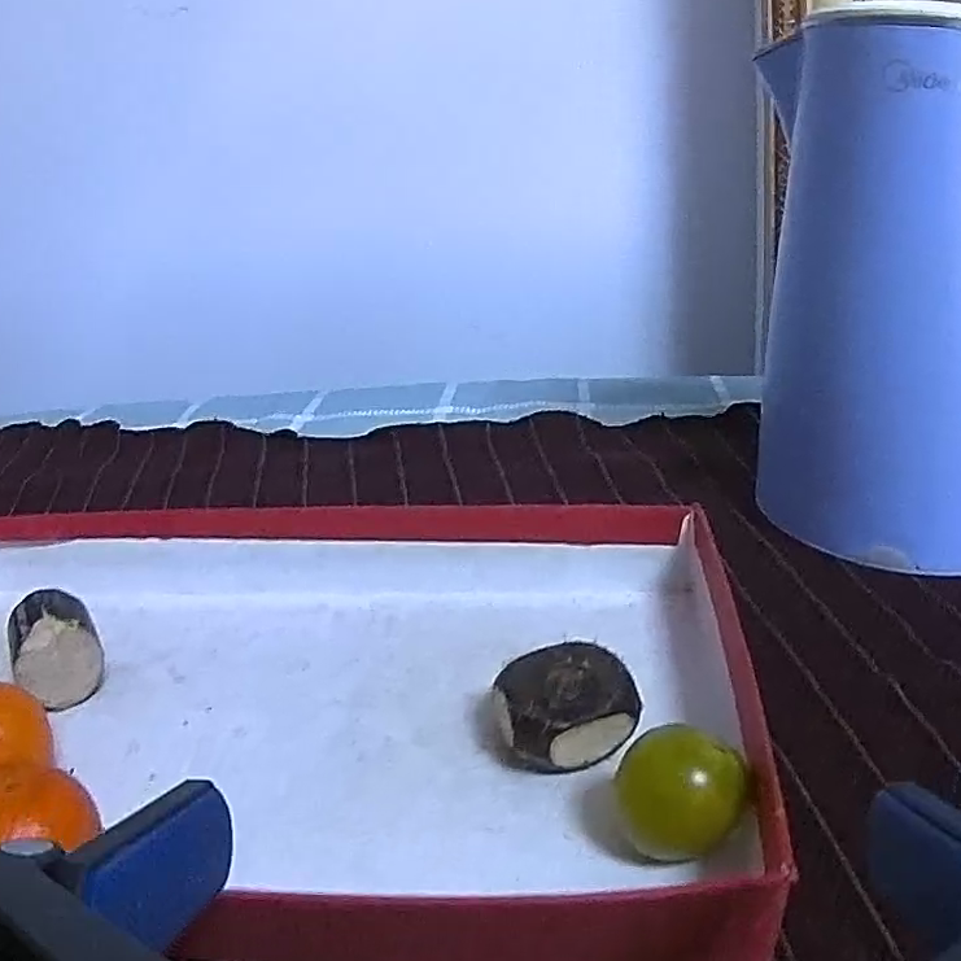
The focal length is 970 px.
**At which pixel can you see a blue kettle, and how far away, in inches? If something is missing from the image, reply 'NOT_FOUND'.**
(x=934, y=302), 13.6 inches

